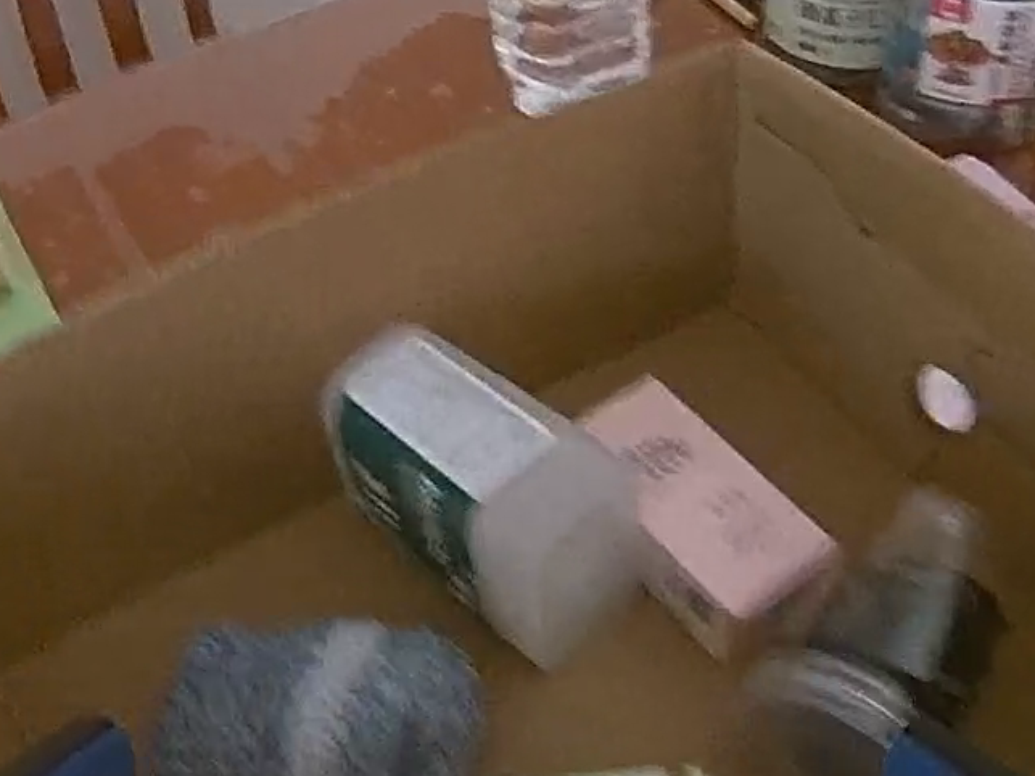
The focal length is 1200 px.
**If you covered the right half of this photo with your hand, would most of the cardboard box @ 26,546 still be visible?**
Yes

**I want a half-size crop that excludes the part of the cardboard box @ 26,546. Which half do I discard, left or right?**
Left

